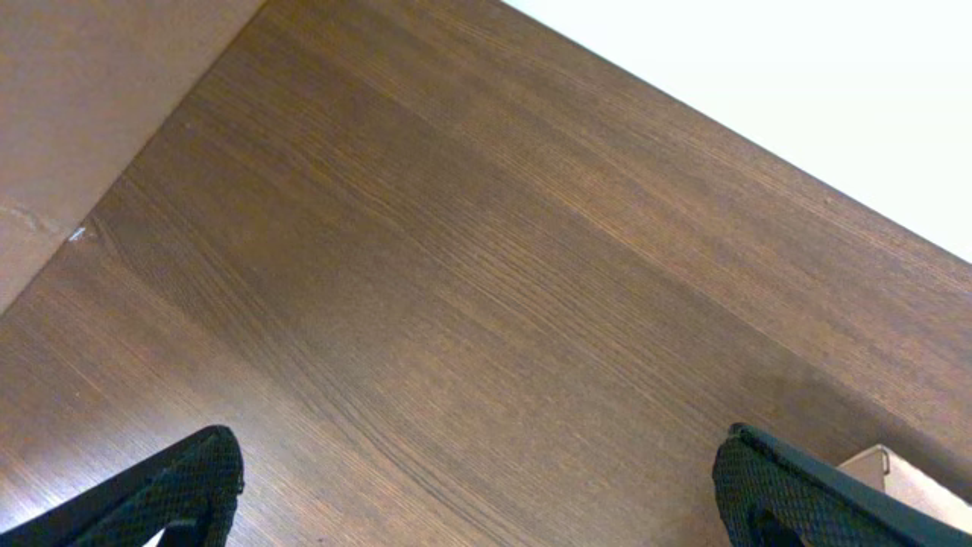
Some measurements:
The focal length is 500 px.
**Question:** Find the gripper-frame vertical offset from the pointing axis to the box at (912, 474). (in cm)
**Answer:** down by 21.1 centimetres

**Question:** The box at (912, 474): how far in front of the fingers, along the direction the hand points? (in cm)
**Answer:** about 18.2 centimetres

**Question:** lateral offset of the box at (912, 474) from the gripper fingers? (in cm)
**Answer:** right by 30.4 centimetres

